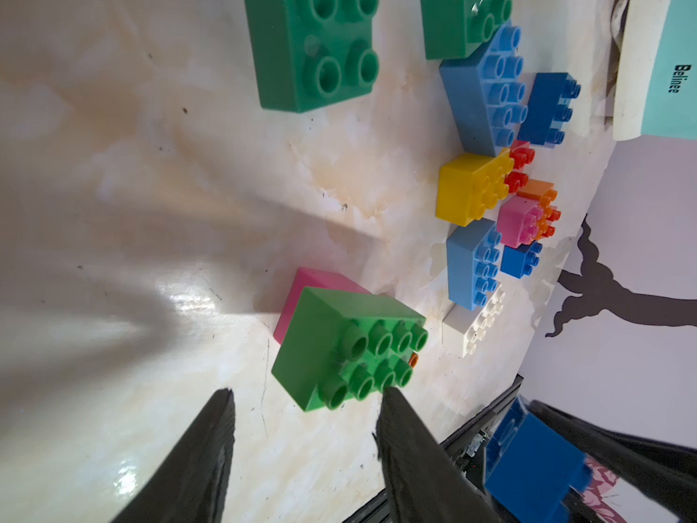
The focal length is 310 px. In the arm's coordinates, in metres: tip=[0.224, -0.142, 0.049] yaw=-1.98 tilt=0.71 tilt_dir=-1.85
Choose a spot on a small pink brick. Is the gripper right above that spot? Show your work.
Small pink brick: at (307, 274)
Going straight down, the gripper lands at: (295, 400)
Offset right in the picture ≈ 0.030 m
Offset up in the picture ≈ 0.019 m
Picture right, in the arm's axes = (cos(yaw), sin(yaw)) = (cos(-1.98), sin(-1.98)) = (-0.398, -0.917)
Picture up, in the arm's axes = (-sin(yaw), cos(yaw)) = (0.917, -0.398)
Move = offset right × picture right + offset up × picture up = 0.030 × (-0.398, -0.917) + 0.019 × (0.917, -0.398) = (0.005, -0.035) m
Target = tip + move = (0.224, -0.142) + (0.005, -0.035) = (0.229, -0.177) m
Distance to move = √(0.005² + (-0.035)²) = 0.035 m
Lined up (within 0.02 m)? 0.035 ≥ 0.02, so no
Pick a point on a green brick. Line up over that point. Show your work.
Green brick: at (311, 3)
Going straight down, the gripper lands at: (295, 400)
Offset right in the picture ≈ 0.013 m
Offset up in the picture ≈ 0.101 m
Picture right, in the arm's axes = (cos(yaw), sin(yaw)) = (cos(-1.98), sin(-1.98)) = (-0.398, -0.917)
Picture up, in the arm's axes = (-sin(yaw), cos(yaw)) = (0.917, -0.398)
Move = offset right × picture right + offset up × picture up = 0.013 × (-0.398, -0.917) + 0.101 × (0.917, -0.398) = (0.087, -0.052) m
Target = tip + move = (0.224, -0.142) + (0.087, -0.052) = (0.311, -0.194) m
Distance to move = √(0.087² + (-0.052)²) = 0.101 m
Lined up already (within 0.02 m)? 0.101 ≥ 0.02, so no
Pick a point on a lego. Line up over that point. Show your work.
Lego: at (485, 91)
Going straight down, the gripper lands at: (295, 400)
Offset right in the picture ≈ 0.128 m
Offset up in the picture ≈ 0.084 m
Picture right, in the arm's axes = (cos(yaw), sin(yaw)) = (cos(-1.98), sin(-1.98)) = (-0.398, -0.917)
Picture up, in the arm's axes = (-sin(yaw), cos(yaw)) = (0.917, -0.398)
Move = offset right × picture right + offset up × picture up = 0.128 × (-0.398, -0.917) + 0.084 × (0.917, -0.398) = (0.026, -0.151) m
Target = tip + move = (0.224, -0.142) + (0.026, -0.151) = (0.250, -0.293) m
Distance to move = √(0.026² + (-0.151)²) = 0.153 m
Lined up already (within 0.02 m)? 0.153 ≥ 0.02, so no
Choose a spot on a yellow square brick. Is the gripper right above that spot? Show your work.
Yellow square brick: at (473, 188)
Going straight down, the gripper lands at: (295, 400)
Offset right in the picture ≈ 0.136 m
Offset up in the picture ≈ 0.037 m
Picture right, in the arm's axes = (cos(yaw), sin(yaw)) = (cos(-1.98), sin(-1.98)) = (-0.398, -0.917)
Picture up, in the arm's axes = (-sin(yaw), cos(yaw)) = (0.917, -0.398)
Move = offset right × picture right + offset up × picture up = 0.136 × (-0.398, -0.917) + 0.037 × (0.917, -0.398) = (-0.020, -0.139) m
Target = tip + move = (0.224, -0.142) + (-0.020, -0.139) = (0.204, -0.281) m
Distance to move = √((-0.020)² + (-0.139)²) = 0.140 m
Lined up (within 0.02 m)? 0.140 ≥ 0.02, so no
